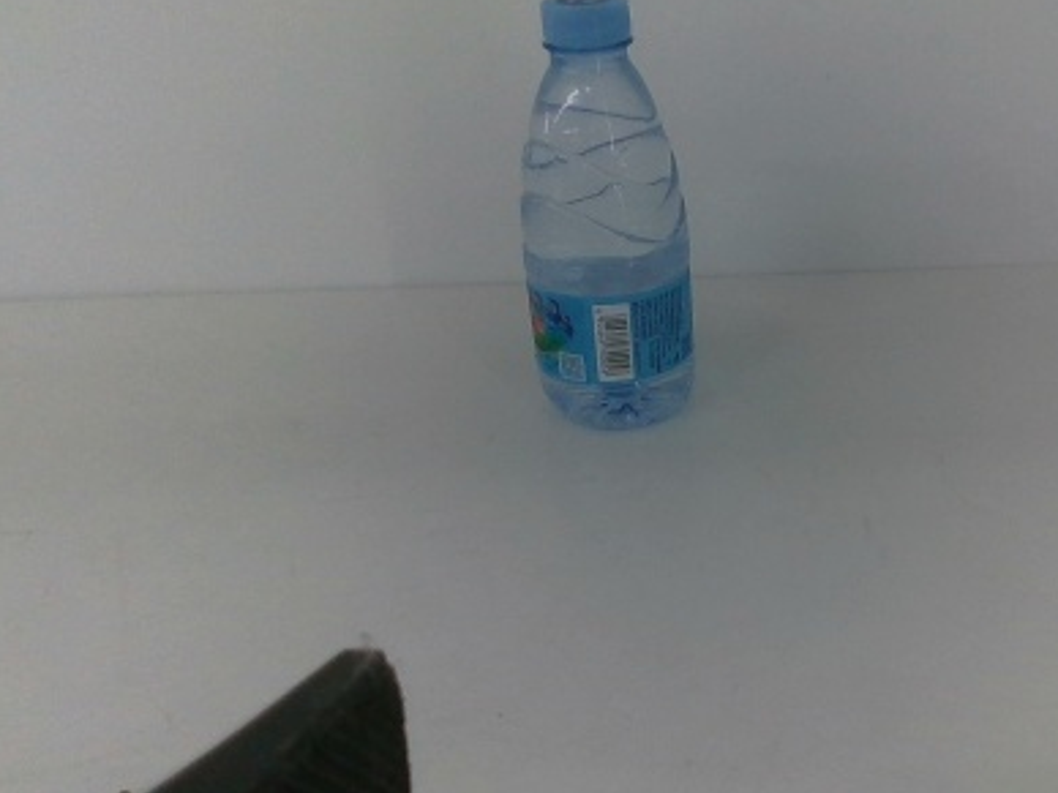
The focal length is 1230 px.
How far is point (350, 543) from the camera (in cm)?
44.1
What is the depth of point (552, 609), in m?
0.40
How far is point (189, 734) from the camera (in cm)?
35.8
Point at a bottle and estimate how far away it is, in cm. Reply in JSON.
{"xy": [603, 211], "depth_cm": 46.2}
